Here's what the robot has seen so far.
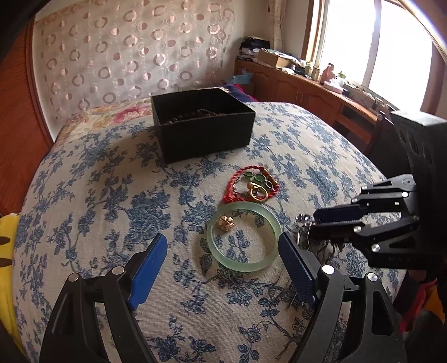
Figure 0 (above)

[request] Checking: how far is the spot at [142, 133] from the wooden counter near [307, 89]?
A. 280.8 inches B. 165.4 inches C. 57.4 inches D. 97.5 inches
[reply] C
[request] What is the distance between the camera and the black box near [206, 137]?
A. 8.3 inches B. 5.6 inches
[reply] A
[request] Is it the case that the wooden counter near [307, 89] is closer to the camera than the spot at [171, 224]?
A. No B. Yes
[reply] A
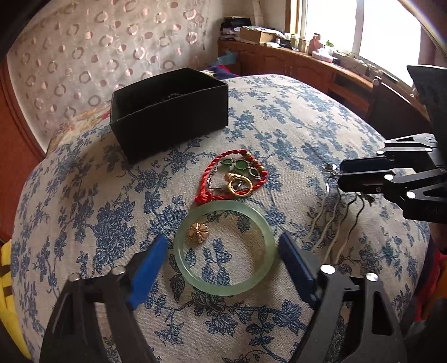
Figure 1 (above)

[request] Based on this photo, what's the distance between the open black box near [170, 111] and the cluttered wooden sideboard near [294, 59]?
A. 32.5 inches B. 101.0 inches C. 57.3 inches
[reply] C
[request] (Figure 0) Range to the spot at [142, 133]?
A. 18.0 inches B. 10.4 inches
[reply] B
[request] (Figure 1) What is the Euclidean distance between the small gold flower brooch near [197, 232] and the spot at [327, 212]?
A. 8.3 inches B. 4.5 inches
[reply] B
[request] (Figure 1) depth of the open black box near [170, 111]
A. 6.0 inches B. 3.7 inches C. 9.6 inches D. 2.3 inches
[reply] A
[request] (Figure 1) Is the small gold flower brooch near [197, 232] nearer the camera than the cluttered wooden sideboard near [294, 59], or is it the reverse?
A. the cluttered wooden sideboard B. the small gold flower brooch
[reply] B
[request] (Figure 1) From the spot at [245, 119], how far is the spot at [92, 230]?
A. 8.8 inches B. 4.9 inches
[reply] A
